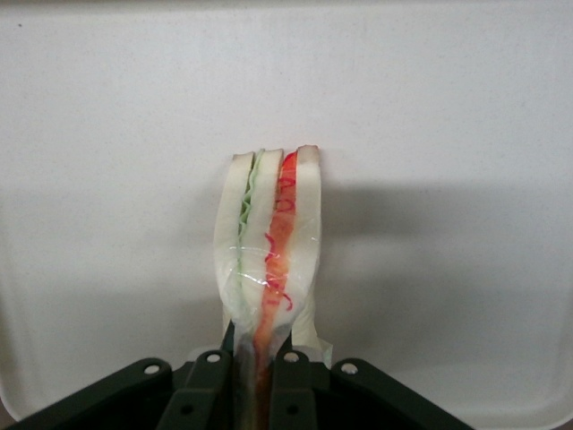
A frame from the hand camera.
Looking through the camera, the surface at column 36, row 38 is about 0.180 meters away.
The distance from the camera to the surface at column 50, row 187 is 0.199 meters.
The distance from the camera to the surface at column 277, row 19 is 0.177 meters.
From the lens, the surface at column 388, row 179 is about 0.197 meters away.
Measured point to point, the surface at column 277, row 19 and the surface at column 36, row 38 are 0.126 meters apart.
